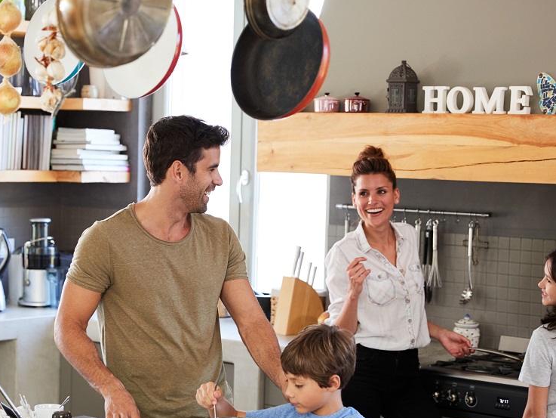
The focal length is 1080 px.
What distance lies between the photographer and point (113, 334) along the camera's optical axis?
3041 mm

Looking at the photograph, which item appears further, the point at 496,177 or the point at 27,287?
the point at 27,287

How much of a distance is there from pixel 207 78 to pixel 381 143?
1476mm

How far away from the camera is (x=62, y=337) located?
9.54 ft

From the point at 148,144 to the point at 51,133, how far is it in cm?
233

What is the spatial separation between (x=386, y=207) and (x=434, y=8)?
3.02 feet

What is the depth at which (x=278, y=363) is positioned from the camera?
9.84ft

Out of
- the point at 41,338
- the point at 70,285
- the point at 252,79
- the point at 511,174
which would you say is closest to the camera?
the point at 252,79

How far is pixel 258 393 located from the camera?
4.41 metres

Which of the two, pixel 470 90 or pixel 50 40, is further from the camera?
pixel 470 90

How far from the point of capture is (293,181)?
17.0 feet

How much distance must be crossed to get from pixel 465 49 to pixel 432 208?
0.72 m

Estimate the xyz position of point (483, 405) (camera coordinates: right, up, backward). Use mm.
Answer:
(721, -688, -3801)

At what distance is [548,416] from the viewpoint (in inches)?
135

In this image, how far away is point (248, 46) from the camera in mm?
2276

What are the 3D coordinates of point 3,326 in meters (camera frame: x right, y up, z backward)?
(-1.22, -0.52, -4.75)

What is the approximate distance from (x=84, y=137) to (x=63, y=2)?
3692 mm

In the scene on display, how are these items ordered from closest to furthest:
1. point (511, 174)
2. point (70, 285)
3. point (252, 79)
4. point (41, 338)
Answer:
point (252, 79)
point (70, 285)
point (511, 174)
point (41, 338)

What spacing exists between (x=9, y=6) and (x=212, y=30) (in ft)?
9.89

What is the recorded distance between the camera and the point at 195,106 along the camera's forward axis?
5.54 metres

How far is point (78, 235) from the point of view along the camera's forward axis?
18.8ft

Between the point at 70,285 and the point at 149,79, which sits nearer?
the point at 149,79

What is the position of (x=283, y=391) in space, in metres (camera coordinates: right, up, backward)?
(0.01, -0.45, -2.67)
